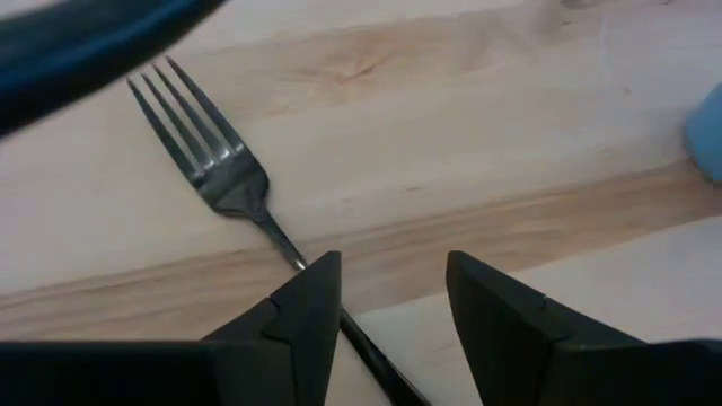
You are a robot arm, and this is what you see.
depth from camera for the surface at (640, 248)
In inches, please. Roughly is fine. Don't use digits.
Six inches.
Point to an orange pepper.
Can't see any orange pepper.
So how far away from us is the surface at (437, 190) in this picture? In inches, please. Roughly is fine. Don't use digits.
Six inches.
